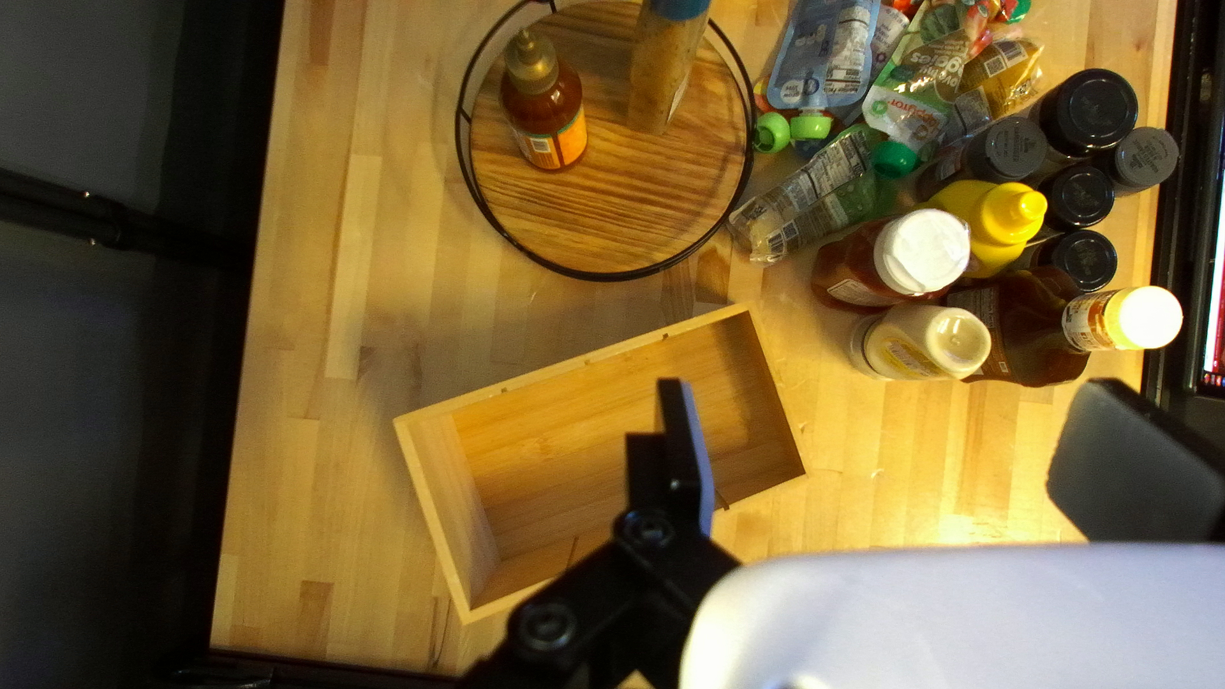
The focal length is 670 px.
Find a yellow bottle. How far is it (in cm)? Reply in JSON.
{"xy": [1002, 209], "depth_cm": 43.1}
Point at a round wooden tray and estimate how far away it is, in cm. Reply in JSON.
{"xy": [606, 219], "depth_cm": 55.1}
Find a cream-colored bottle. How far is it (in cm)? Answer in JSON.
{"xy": [920, 343], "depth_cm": 44.0}
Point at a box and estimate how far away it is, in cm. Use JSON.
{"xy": [517, 446], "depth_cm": 56.2}
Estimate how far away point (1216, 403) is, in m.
0.548
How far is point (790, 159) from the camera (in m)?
0.564
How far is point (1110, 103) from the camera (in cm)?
44.3
